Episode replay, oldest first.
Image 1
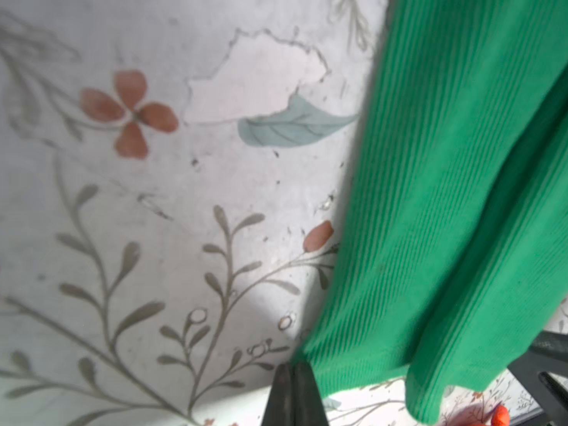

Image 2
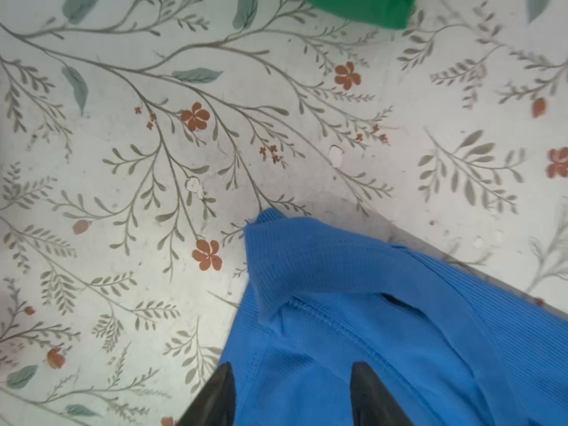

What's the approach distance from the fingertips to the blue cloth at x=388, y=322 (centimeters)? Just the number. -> 4.4
